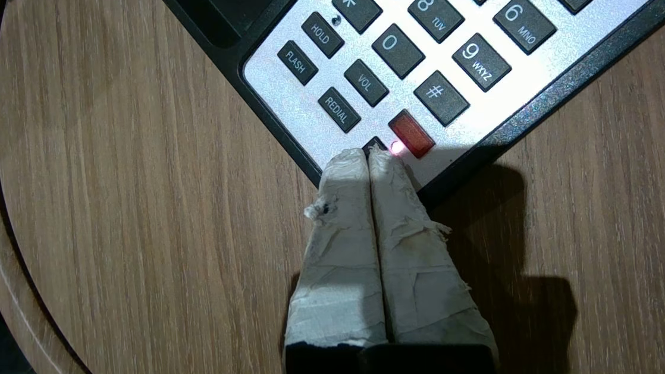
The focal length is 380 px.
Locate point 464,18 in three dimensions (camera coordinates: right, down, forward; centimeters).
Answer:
(4.0, -5.1, 11.5)

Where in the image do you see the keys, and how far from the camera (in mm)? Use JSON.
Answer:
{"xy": [398, 51], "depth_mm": 122}

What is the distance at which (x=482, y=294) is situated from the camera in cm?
15.1

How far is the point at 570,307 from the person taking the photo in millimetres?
144

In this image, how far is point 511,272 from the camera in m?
0.149

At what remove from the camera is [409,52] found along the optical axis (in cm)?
12.1

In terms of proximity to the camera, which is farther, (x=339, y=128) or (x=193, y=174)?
(x=193, y=174)

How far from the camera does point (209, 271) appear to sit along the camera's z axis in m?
0.179

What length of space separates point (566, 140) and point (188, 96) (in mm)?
161

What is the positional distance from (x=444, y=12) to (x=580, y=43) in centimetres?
3.9

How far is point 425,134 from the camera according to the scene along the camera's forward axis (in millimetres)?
122

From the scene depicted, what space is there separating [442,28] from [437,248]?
0.072m

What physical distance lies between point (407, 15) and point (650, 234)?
0.384ft

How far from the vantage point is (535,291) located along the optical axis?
14.7 centimetres

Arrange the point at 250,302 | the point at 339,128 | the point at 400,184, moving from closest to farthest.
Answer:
the point at 400,184 < the point at 339,128 < the point at 250,302

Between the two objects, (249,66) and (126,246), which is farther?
(126,246)

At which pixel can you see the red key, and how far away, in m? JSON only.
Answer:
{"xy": [411, 134], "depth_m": 0.123}

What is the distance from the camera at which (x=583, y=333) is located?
0.466ft

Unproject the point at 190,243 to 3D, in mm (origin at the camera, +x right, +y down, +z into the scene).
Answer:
(-68, 27, 182)
